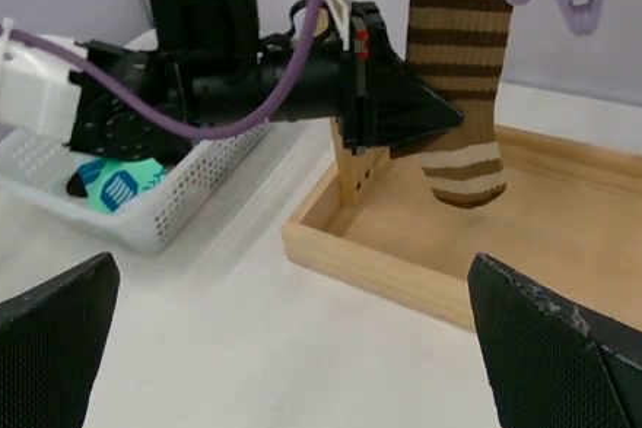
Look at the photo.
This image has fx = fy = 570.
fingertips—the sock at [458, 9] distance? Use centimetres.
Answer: 31.8
